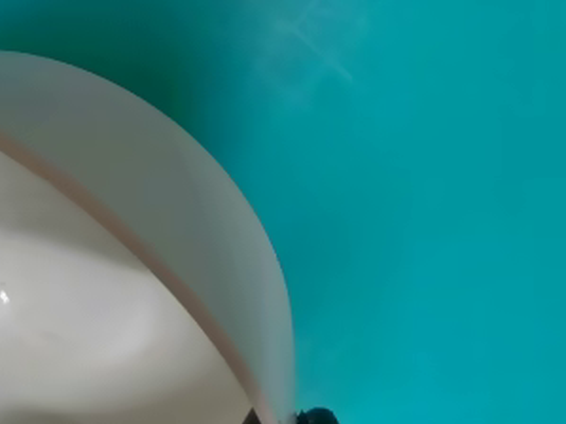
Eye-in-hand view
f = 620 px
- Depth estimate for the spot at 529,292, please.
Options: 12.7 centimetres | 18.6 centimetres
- 18.6 centimetres
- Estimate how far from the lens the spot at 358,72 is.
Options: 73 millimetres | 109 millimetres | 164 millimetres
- 164 millimetres
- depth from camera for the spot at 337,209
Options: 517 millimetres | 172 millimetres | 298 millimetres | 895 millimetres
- 172 millimetres
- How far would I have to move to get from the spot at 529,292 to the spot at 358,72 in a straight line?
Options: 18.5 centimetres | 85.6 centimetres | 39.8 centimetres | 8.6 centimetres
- 8.6 centimetres
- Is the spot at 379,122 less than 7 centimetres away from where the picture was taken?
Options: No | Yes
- No
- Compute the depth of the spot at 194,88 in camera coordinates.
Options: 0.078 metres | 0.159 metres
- 0.159 metres
